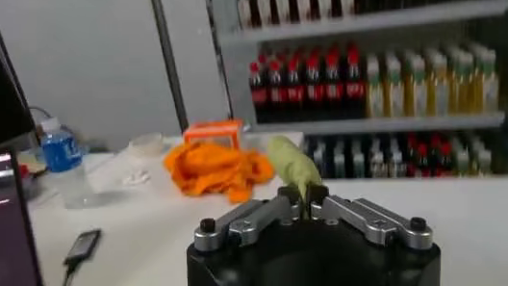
Q1. Need the cloth seen at (209, 167)'s length.
Options: 25.0 cm | 52.8 cm
A1. 25.0 cm

Q2. Give me the range from the camera to the cloth seen at (209, 167).
Options: 72.9 cm | 155.9 cm | 34.1 cm
A2. 72.9 cm

